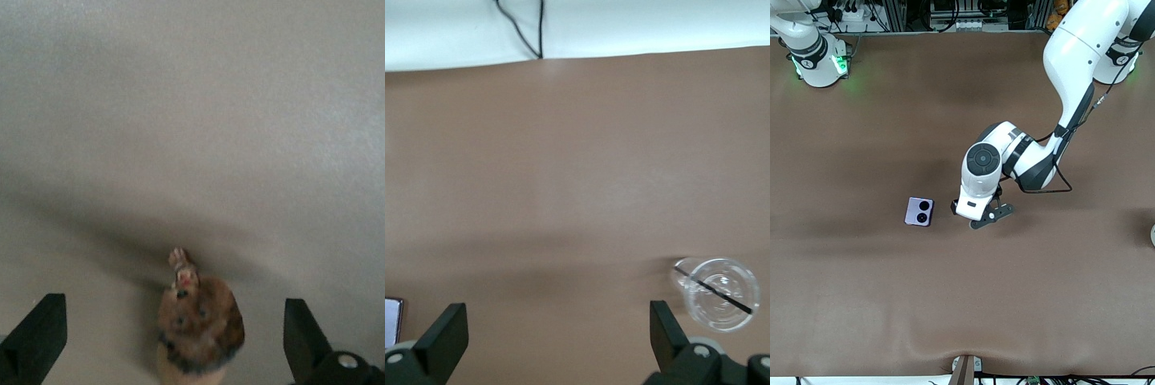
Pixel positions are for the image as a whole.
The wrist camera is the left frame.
Q1. Which way, and how far, should the hand shift sideways to be centered on the lion statue @ column 199, row 322? I need it in meters.
A1. Should be 0.011 m to the right.

